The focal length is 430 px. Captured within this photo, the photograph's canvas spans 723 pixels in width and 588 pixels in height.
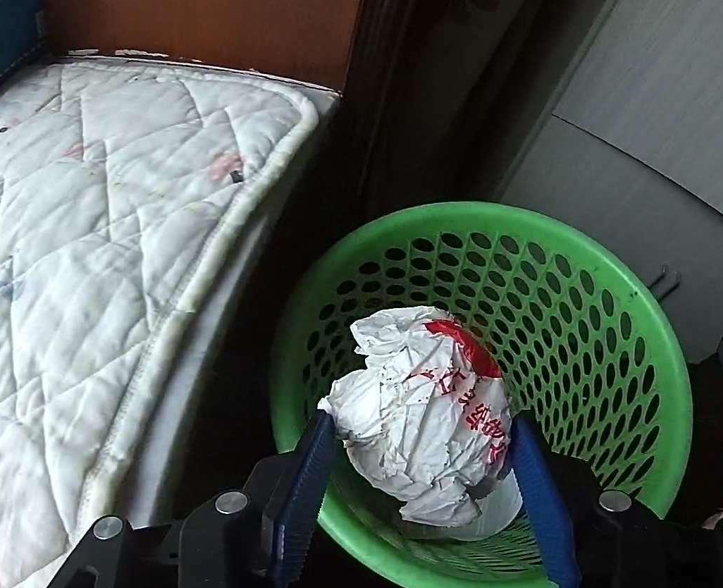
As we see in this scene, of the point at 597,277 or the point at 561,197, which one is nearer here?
the point at 597,277

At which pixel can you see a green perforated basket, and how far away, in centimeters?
(562, 245), 30.5 centimeters

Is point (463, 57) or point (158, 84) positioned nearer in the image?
point (158, 84)

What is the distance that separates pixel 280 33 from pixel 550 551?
1.011 feet

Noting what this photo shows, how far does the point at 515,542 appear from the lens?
27.7cm

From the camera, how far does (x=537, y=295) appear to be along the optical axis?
0.35 metres

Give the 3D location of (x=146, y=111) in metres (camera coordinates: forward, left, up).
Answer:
(0.243, 0.145, 0.119)

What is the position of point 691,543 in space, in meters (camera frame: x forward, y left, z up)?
(0.054, -0.061, -0.047)

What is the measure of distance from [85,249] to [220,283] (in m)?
0.08

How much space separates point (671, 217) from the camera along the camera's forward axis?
0.53 m

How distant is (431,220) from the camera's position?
12.16 inches

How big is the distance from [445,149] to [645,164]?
330mm

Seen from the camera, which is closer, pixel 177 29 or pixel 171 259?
pixel 171 259

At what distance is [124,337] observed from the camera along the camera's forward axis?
16.6 cm

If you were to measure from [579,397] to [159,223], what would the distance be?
13.81 inches

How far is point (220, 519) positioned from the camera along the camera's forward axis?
0.07 meters

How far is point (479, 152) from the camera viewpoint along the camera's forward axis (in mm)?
673

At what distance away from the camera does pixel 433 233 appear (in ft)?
1.04
